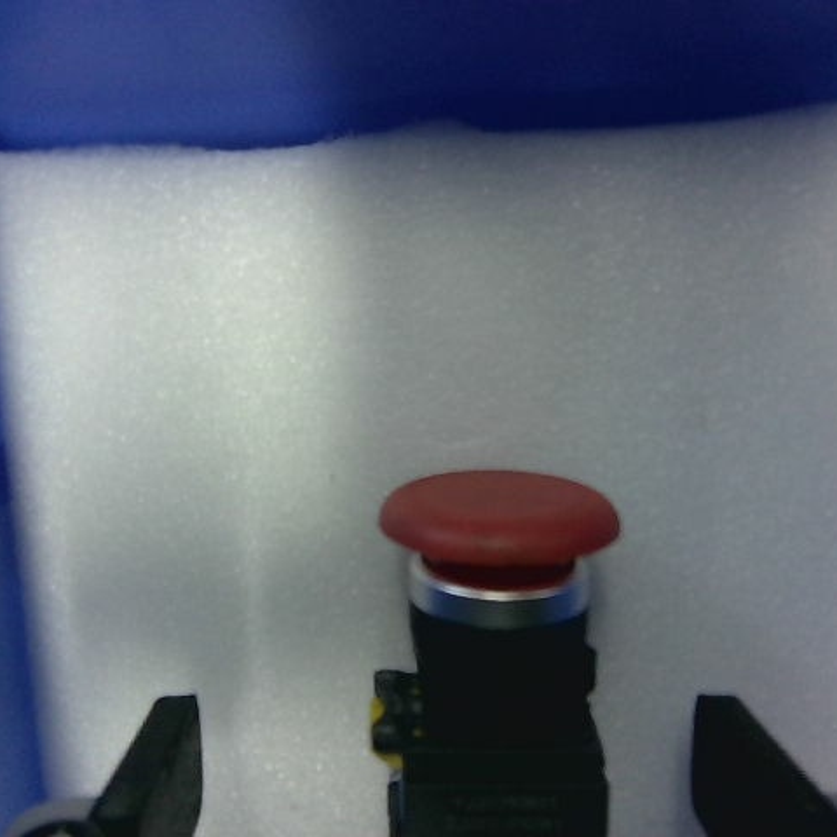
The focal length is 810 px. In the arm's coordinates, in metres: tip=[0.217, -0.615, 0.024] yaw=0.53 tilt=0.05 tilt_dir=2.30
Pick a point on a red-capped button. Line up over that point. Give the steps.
Red-capped button: pixel (466, 518)
Where the gripper would land: (454, 711)
Error right in the image ≈ 0.001 m
Error up in the image ≈ 0.045 m
Image right, in the arm's axes = (cos(yaw), sin(yaw)) = (cos(0.53), sin(0.53)) = (0.863, 0.506)
Image up, in the arm's axes = (-sin(yaw), cos(yaw)) = (-0.506, 0.863)
Move = error right × image right + error up × image up = 0.001 × (0.863, 0.506) + 0.045 × (-0.506, 0.863) = (-0.022, 0.039) m
Target = tip + move = (0.217, -0.615) + (-0.022, 0.039) = (0.195, -0.576) m
Length of the move = √((-0.022)² + 0.039²) = 0.045 m
Lined up already (within 0.02 m)? 0.045 ≥ 0.02, so no
